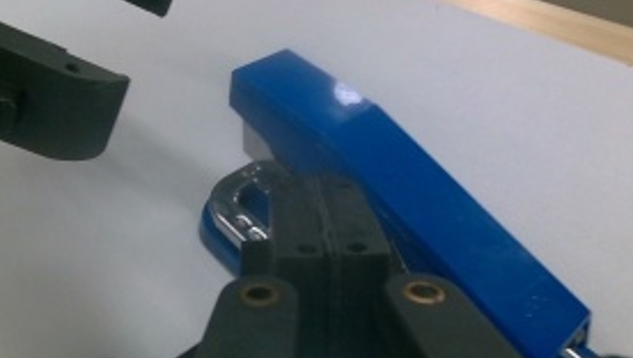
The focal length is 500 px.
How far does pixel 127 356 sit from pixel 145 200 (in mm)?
65

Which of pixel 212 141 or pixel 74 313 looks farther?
pixel 212 141

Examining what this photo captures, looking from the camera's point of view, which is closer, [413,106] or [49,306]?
[49,306]

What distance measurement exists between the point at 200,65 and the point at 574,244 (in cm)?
19.3

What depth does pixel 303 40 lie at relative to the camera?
28.9 cm

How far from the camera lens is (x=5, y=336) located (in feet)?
0.463

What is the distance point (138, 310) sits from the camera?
0.151 m

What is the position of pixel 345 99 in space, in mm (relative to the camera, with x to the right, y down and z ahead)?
(8, -22, 140)

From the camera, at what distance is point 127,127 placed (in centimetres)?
22.2

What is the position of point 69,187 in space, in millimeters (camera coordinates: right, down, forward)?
(-99, 3, 191)

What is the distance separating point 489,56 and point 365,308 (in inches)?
9.38

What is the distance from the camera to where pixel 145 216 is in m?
0.181

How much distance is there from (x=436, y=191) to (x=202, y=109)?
0.142 m

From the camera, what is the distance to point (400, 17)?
0.315m

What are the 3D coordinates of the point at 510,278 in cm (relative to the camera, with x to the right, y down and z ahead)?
(4.3, 2.3, 11.7)

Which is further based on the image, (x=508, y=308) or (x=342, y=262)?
(x=508, y=308)

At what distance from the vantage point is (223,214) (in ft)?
0.532

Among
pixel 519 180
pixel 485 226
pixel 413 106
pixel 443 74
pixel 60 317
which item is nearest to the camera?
pixel 485 226

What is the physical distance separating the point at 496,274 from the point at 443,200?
0.81 inches

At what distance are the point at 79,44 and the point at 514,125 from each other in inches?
9.42

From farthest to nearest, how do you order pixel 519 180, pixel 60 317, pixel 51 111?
pixel 519 180
pixel 60 317
pixel 51 111

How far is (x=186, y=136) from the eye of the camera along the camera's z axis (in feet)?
0.715

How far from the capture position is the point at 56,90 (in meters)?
0.094
